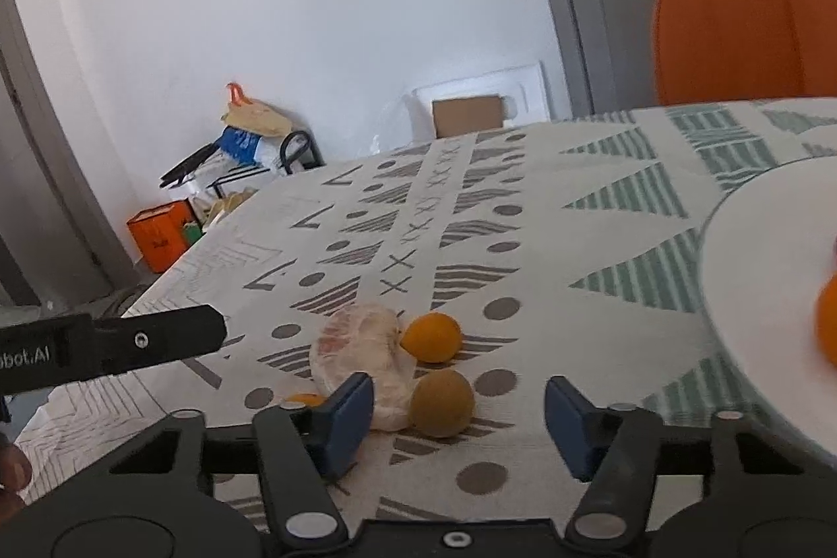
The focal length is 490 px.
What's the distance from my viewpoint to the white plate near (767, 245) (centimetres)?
~19.0 cm

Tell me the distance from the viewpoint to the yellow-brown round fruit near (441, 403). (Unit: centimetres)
~18.5 cm

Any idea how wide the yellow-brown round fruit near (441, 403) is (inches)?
~1.0 in

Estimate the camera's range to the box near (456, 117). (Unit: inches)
~64.4 in

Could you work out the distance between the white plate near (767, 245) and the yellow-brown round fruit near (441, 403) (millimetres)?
~157 mm

